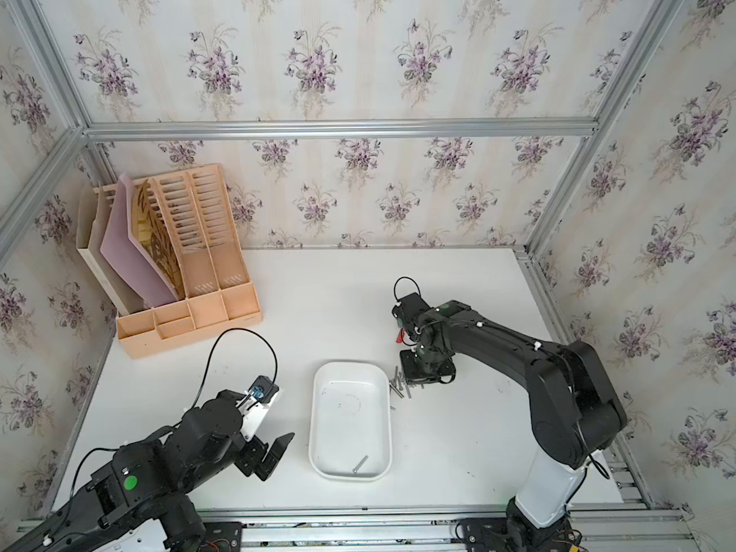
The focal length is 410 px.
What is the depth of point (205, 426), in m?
0.491
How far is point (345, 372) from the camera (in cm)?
90.4
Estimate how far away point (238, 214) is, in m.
1.181
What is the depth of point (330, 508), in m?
0.797
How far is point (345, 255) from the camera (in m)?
1.258
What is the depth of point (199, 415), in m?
0.504
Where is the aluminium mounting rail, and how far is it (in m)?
(315, 544), 0.760 m
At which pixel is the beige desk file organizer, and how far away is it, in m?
(186, 219), 1.120 m
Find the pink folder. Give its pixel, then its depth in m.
(147, 283), 0.935 m
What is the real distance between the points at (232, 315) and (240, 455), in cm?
48.2
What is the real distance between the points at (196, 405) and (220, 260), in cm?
74.6
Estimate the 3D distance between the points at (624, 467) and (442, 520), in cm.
41.4
